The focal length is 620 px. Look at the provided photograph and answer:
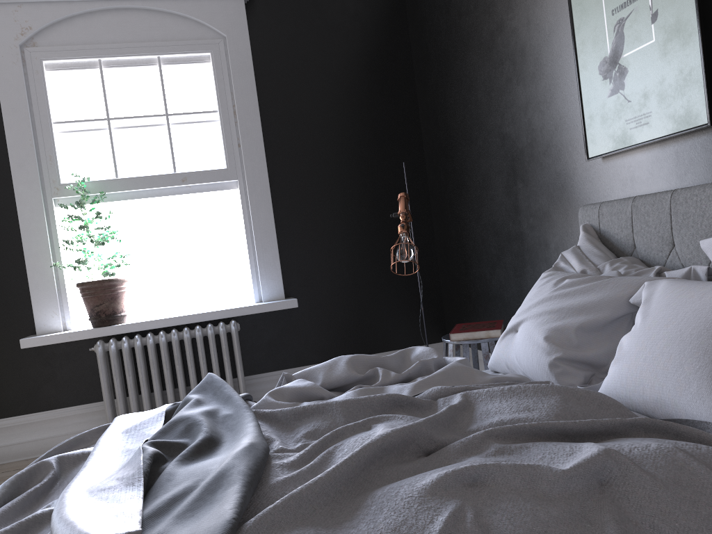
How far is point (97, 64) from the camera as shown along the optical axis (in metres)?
4.64

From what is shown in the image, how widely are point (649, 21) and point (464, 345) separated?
5.66ft

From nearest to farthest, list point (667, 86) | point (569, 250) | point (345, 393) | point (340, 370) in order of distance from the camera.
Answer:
point (345, 393) → point (340, 370) → point (667, 86) → point (569, 250)

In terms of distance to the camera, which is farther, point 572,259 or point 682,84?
point 572,259

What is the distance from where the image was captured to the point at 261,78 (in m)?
5.02

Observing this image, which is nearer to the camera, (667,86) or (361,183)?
(667,86)

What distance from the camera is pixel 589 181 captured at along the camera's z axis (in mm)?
3215

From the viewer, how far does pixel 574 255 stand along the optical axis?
280cm

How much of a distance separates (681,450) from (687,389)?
0.33 m

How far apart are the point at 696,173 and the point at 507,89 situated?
1.60 meters

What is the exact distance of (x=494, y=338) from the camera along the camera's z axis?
3.26m

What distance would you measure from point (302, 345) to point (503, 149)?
7.45 ft

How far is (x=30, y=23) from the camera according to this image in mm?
4479

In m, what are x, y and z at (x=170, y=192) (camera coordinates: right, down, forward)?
(-1.45, -0.67, 4.81)

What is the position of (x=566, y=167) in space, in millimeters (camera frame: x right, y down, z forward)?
(1157, -617, 3392)

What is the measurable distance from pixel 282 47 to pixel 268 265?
1.80 metres

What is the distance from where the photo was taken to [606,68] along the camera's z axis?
2.89m

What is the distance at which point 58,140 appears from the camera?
4.59m

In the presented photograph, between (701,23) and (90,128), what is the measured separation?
403 centimetres

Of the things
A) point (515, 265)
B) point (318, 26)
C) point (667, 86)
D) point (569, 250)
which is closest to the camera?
point (667, 86)

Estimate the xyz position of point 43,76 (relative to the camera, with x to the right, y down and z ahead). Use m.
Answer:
(-2.30, -1.49, 4.53)

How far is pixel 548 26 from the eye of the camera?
337 cm

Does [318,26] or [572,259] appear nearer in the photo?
[572,259]
